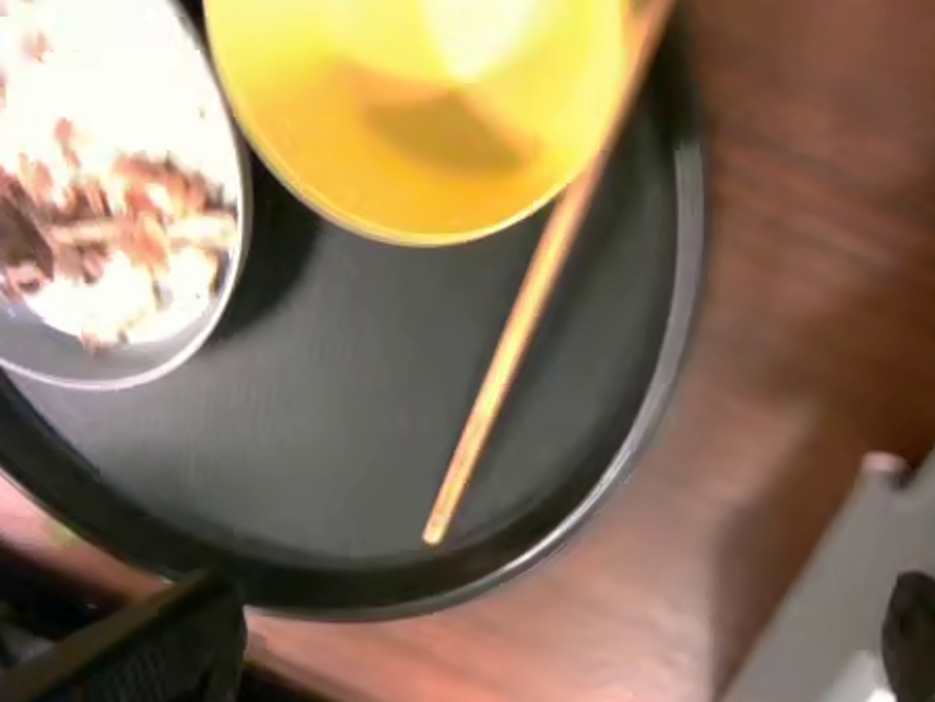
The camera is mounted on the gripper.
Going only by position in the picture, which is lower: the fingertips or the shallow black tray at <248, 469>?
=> In the picture, the fingertips appear lower than the shallow black tray at <248, 469>.
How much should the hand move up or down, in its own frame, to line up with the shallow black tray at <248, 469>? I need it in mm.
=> It's 106 mm down.
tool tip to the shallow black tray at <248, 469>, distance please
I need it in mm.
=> About 261 mm.
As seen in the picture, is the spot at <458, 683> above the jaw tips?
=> No.
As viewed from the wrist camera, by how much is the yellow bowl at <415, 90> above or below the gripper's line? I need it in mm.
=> Approximately 58 mm up.
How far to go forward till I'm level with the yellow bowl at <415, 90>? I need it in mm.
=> Looks like 171 mm.
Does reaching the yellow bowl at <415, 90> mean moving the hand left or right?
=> Left, I think.
